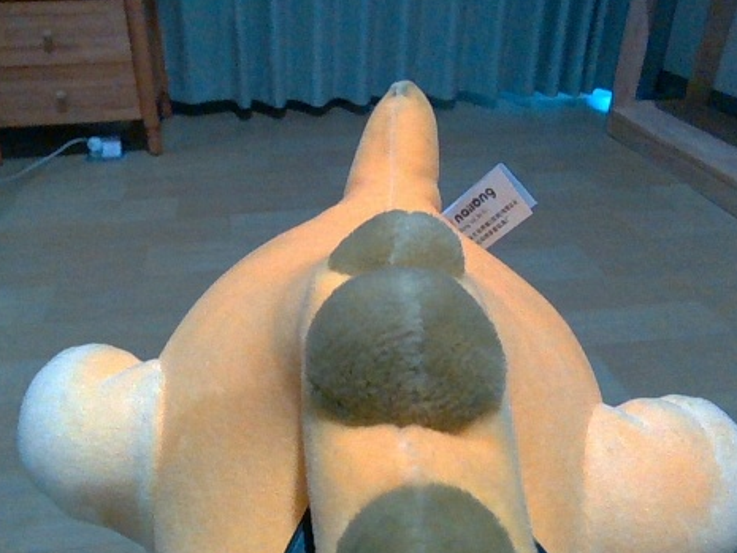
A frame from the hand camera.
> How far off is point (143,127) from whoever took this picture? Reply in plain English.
The depth is 1.790 metres.
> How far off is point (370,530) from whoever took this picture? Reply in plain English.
The depth is 0.064 metres.
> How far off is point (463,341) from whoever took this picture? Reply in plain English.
The depth is 0.072 metres.
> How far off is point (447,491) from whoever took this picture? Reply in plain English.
The depth is 0.066 metres.
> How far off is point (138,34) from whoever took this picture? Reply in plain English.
The depth is 1.582 metres.
